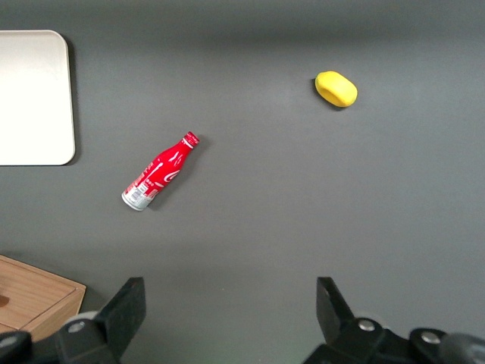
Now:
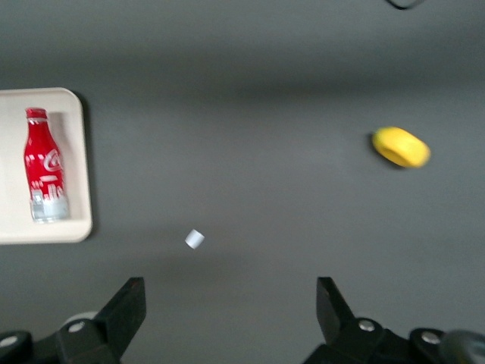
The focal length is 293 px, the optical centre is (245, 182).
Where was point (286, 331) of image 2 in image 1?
[239, 246]
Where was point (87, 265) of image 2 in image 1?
[72, 186]
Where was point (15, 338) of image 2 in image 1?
on the gripper
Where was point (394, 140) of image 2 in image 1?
[330, 82]
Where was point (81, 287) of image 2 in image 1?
[66, 205]
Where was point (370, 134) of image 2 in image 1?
[312, 78]
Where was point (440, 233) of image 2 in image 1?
[371, 166]
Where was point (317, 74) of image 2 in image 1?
[269, 26]
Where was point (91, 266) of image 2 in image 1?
[75, 187]
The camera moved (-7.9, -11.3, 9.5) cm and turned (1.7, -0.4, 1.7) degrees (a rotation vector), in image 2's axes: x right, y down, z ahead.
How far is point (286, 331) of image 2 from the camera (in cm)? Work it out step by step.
Match in image 1: (239, 246)
Lens distortion: small
Without the rotation = (239, 246) rotated by (-1.7, 0.4, -1.7) degrees = (243, 255)
Parallax in y = 255 - 331 = -76 px
Pixels from centre = 255 - 182 = 73 px
Depth = (focal length * move down - pixels from centre * move ahead) / parallax = (293 * (-11.3) - 73 * 9.5) / (-76) = (-3310.9 - 693.5) / (-76) = -4004.4 / (-76) = 52.7 cm
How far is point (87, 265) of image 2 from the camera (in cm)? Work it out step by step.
Match in image 1: (72, 186)
Lens distortion: small
Without the rotation = (72, 186) rotated by (-1.7, 0.4, -1.7) degrees = (75, 200)
Parallax in y = 200 - 265 = -65 px
Pixels from centre = 200 - 182 = 18 px
Depth = (focal length * move down - pixels from centre * move ahead) / parallax = (293 * (-11.3) - 18 * 9.5) / (-65) = (-3310.9 - 171) / (-65) = -3481.9 / (-65) = 53.6 cm
